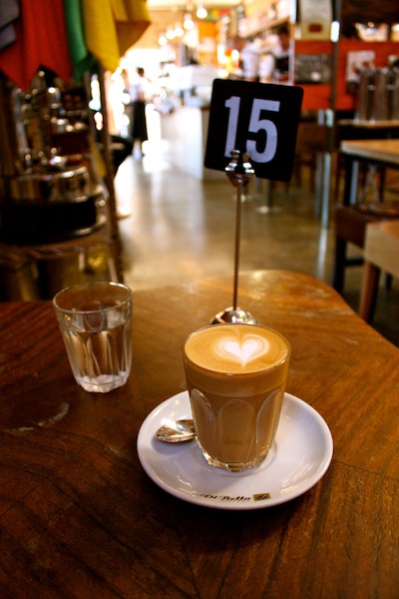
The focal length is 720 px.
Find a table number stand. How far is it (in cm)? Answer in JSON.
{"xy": [239, 182], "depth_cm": 68.2}
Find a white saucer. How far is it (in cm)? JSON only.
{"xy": [245, 485], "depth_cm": 51.3}
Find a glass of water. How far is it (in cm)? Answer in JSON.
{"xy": [97, 332], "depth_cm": 64.7}
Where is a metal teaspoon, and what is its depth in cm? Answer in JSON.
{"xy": [177, 431], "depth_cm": 56.0}
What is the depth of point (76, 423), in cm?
59.4
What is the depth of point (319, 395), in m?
0.62
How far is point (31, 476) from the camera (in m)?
0.54
